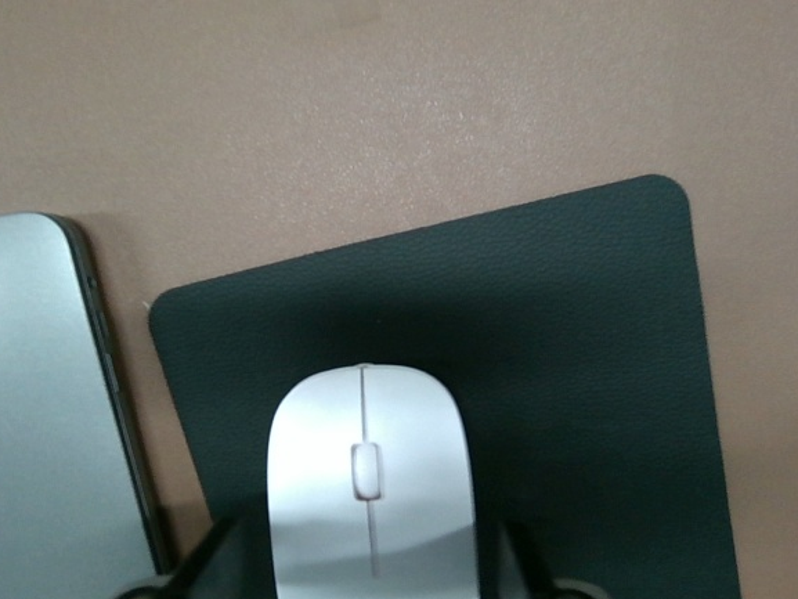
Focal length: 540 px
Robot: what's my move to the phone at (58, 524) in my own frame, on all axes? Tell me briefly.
9.5 centimetres to the left, 0.5 centimetres up and 0.2 centimetres back in the gripper frame.

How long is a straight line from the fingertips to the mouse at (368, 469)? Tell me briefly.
Looks like 3.0 centimetres.

